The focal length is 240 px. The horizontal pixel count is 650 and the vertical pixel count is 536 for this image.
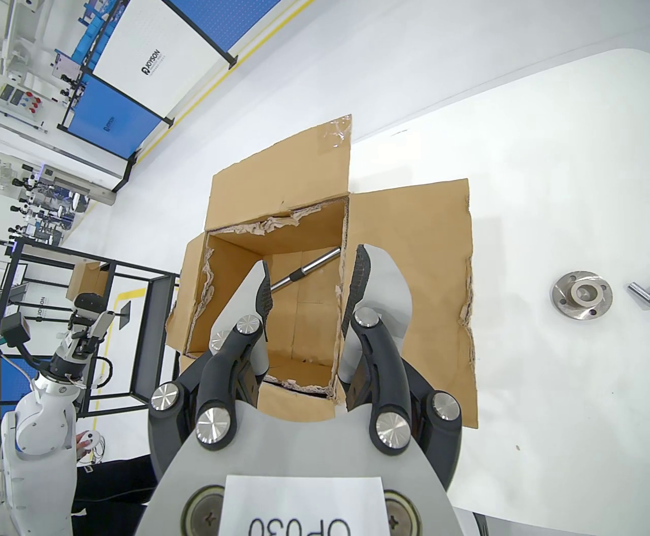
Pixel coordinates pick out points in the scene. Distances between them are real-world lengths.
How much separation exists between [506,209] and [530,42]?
123.1 cm

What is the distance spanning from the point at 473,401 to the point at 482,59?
1.462 m

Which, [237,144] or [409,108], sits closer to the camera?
[409,108]

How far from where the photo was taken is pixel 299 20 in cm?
200.5

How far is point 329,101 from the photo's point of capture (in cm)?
152.3

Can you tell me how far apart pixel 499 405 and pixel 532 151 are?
1.133 feet

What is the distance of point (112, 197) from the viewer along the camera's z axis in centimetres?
388.2

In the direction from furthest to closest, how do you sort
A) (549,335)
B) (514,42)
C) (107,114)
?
(107,114)
(514,42)
(549,335)

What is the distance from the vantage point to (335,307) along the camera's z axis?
43.4 centimetres

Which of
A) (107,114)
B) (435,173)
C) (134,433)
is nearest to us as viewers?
(435,173)

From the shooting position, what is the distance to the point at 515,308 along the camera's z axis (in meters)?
0.289

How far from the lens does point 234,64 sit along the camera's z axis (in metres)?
2.539

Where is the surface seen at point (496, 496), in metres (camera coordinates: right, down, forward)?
(0.217, 0.280, 0.245)

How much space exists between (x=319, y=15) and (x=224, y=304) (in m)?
2.481

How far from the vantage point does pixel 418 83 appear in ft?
3.850

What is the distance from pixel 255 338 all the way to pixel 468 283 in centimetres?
20.3

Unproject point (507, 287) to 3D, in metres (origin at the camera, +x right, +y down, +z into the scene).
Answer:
(0.255, 0.039, 0.300)

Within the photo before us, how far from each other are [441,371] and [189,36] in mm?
3459

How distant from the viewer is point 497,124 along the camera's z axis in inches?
13.92

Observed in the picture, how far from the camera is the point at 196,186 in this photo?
2.274 metres

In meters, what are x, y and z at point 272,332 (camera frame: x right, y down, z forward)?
(-0.082, 0.153, 0.492)

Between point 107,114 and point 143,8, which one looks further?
point 107,114

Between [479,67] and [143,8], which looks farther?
[143,8]
